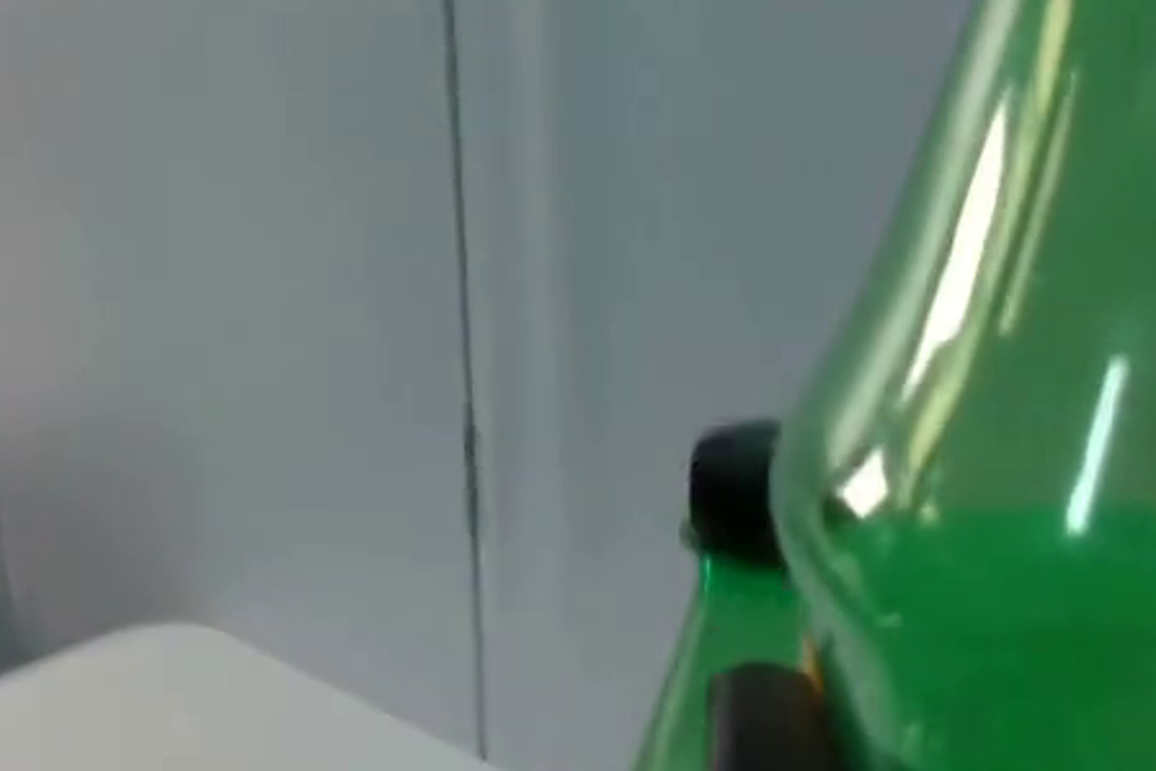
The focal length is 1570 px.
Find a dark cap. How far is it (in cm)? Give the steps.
Location: (731, 522)
Opposite edges: (735, 424), (735, 558)
Size in pixels = 558 - 424 = 134 px
True size ≈ 2.2 cm
Distance from the camera = focal length · true size / size in pixels = 1570 · 2.2 / 134 = 25.8 cm
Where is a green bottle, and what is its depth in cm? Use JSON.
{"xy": [744, 617], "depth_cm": 24.7}
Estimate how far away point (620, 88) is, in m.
0.488
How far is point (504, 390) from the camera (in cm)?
55.7
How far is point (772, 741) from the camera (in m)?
0.101
